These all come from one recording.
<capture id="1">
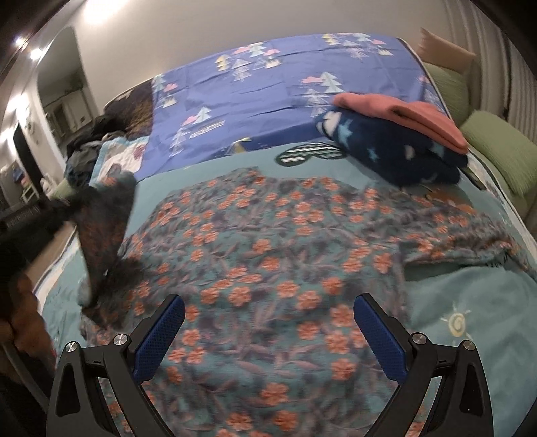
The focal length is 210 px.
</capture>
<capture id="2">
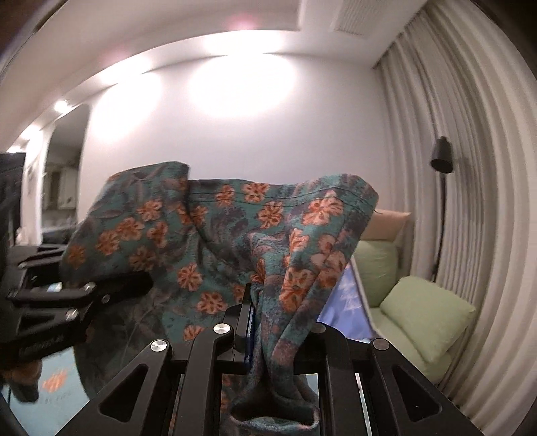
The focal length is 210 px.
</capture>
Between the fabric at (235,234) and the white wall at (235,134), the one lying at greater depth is the white wall.
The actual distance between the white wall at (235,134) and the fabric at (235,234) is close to 139.1 cm.
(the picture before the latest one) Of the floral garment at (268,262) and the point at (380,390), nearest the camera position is the point at (380,390).
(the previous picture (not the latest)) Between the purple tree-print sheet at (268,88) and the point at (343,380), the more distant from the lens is the purple tree-print sheet at (268,88).
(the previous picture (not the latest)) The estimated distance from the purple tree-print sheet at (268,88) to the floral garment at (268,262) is 84.0 cm.
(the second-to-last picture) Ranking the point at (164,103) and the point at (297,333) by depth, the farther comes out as the point at (164,103).
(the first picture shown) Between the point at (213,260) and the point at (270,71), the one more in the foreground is the point at (213,260).
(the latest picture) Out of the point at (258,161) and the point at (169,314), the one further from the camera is the point at (258,161).
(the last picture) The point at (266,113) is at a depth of 129.9 cm.
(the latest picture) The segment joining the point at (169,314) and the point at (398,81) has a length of 188.4 cm.
